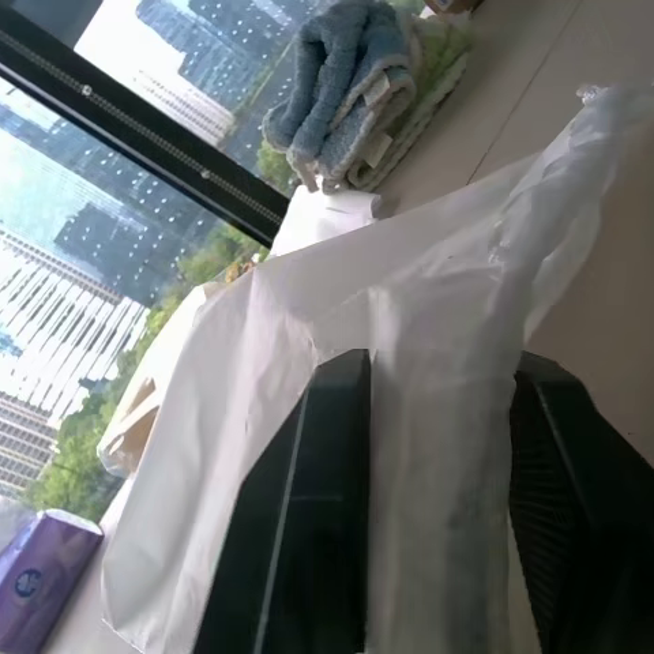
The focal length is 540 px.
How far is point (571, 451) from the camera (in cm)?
6.5
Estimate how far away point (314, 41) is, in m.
0.390
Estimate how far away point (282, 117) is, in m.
0.439
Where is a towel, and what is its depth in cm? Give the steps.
Location: (353, 78)
Endpoints: (295, 49), (385, 128)
Size in pixels = sqrt((385 - 295)^2 + (128 - 49)^2) = 120 px
True size: about 8.9 cm
Distance from the camera = focal length * true size / size in pixels = 540 * 8.9 / 120 = 40.0 cm
